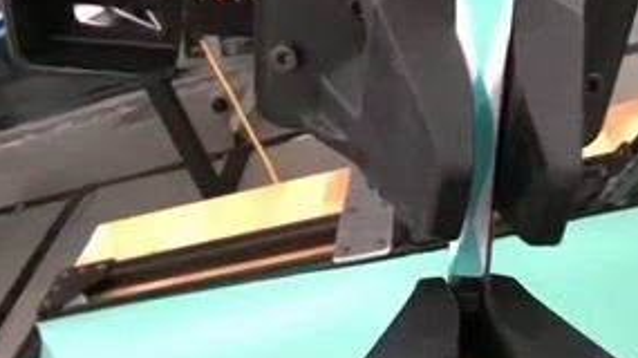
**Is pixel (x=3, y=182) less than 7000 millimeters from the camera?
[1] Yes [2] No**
[1] Yes

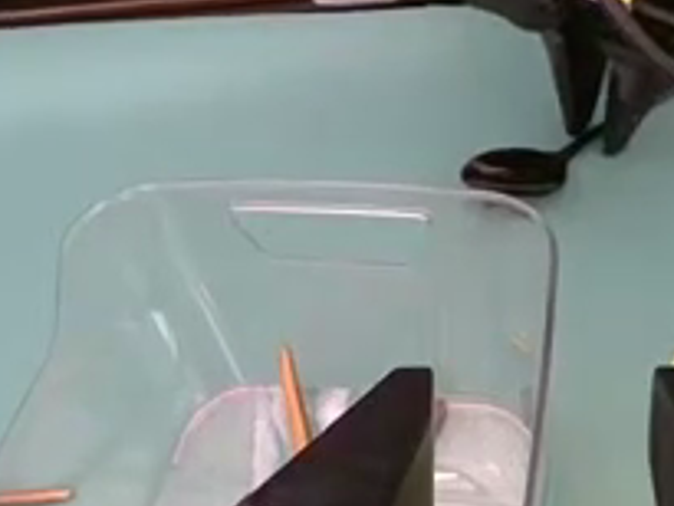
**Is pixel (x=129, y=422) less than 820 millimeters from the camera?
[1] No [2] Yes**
[2] Yes

